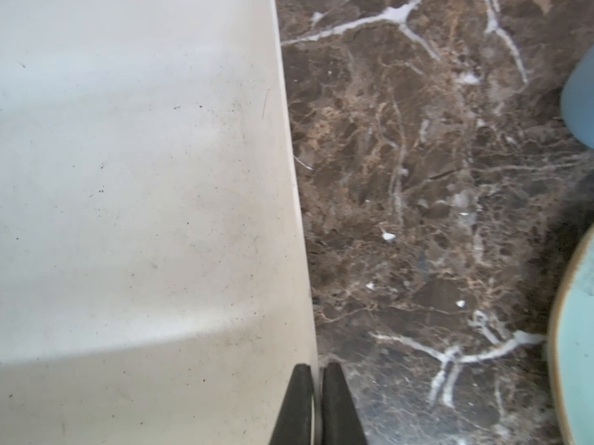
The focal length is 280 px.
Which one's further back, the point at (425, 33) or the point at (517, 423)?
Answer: My answer is the point at (425, 33).
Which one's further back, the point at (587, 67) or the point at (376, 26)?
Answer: My answer is the point at (376, 26).
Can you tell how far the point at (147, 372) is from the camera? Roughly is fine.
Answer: 7 in or so.
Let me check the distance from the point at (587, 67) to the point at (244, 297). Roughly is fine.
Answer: roughly 9 in
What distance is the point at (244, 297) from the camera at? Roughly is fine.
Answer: About 7 in from the camera.
